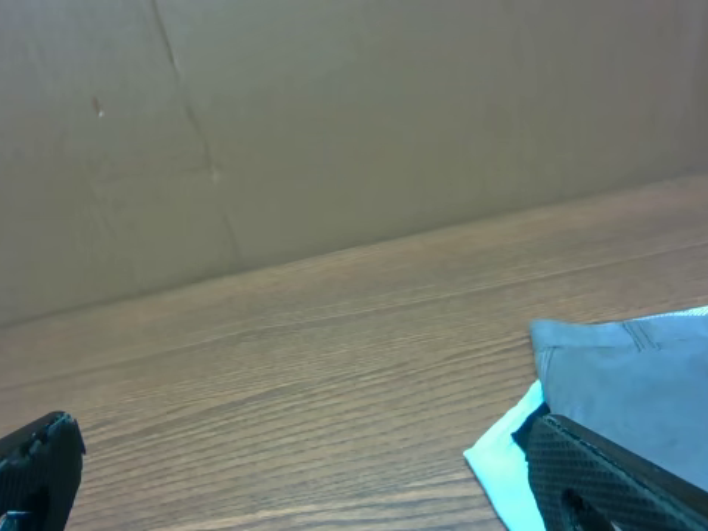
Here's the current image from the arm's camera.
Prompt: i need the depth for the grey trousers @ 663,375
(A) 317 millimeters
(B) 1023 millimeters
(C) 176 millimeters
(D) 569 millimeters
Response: A

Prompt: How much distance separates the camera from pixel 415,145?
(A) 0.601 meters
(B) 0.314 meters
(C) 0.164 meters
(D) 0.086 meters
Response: A

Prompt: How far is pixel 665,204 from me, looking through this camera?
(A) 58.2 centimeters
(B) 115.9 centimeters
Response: A

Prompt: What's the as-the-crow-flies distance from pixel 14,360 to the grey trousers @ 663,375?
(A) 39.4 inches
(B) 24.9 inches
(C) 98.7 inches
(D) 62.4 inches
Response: B

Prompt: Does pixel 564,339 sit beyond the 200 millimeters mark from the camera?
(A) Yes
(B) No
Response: A

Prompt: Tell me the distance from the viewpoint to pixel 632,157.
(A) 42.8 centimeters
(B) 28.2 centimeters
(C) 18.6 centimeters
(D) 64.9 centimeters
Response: D

